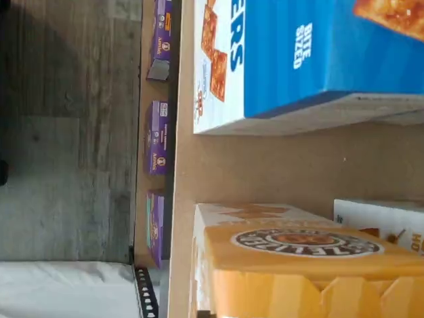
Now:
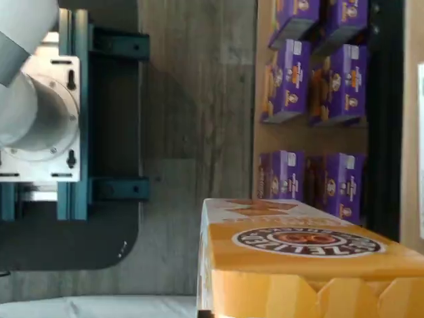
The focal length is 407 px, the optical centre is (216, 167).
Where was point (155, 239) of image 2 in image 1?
[32, 203]
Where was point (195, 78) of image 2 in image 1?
[79, 32]
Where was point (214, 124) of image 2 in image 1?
[100, 81]
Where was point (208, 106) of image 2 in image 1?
[94, 62]
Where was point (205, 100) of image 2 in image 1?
[90, 56]
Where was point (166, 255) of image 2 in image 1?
[45, 220]
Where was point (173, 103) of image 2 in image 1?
[53, 57]
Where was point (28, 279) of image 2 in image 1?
out of view
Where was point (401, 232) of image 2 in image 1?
[176, 129]
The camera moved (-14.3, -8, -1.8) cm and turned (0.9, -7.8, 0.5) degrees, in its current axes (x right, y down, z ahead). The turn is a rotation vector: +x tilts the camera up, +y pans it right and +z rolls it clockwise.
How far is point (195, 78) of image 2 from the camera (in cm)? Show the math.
Same point in image 1: (79, 32)
Lens distortion: small
Corrected for the turn = (79, 32) rotated by (-0.9, 7.8, -0.5) degrees = (138, 45)
Shift in x = 138 − 195 = -57 px
Pixels from centre = 138 − 216 = -78 px
Depth = (focal length × move right − pixels from centre × move ahead) ÷ shift = (407 × (-14.3) − (-78) × (-1.8)) ÷ (-57) = (-5820.1 − 140.4) ÷ (-57) = -5960.5 ÷ (-57) = 104.6 cm
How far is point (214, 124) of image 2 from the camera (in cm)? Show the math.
Same point in image 1: (100, 81)
Lens distortion: small
Corrected for the turn = (100, 81) rotated by (-0.9, 7.8, -0.5) degrees = (158, 91)
Shift in x = 158 − 214 = -56 px
Pixels from centre = 158 − 216 = -58 px
Depth = (focal length × move right − pixels from centre × move ahead) ÷ shift = (407 × (-14.3) − (-58) × (-1.8)) ÷ (-56) = (-5820.1 − 104.4) ÷ (-56) = -5924.5 ÷ (-56) = 105.8 cm
